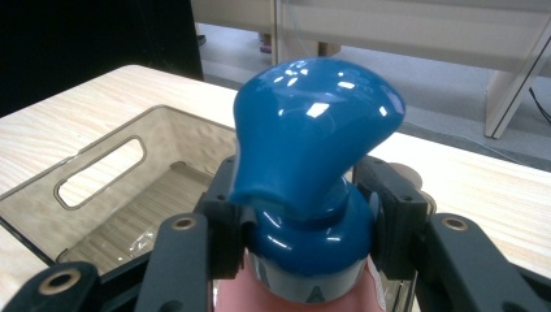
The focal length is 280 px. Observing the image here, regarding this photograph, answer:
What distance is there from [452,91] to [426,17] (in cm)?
71.0

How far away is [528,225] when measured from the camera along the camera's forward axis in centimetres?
25.2

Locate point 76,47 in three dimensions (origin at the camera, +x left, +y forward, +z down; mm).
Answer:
(715, 1006, -390)

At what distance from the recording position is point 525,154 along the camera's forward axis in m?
1.290

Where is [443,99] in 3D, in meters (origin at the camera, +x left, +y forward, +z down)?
(-1.010, 1.681, -0.338)

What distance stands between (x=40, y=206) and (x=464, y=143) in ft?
5.228

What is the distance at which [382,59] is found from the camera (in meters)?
2.139

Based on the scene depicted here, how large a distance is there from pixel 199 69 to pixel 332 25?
0.719 metres

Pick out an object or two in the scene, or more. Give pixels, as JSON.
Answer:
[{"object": "pink bottle", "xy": [293, 299]}]

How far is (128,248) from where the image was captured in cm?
24.6

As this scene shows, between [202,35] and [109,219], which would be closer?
[109,219]

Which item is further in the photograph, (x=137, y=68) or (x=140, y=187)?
(x=137, y=68)

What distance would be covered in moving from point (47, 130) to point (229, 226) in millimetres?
452

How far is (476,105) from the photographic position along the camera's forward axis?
1.609 metres

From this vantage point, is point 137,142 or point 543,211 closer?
point 543,211

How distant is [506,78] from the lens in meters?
1.332

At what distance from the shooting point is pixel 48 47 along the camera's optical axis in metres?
0.937

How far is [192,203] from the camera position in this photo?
28.1cm
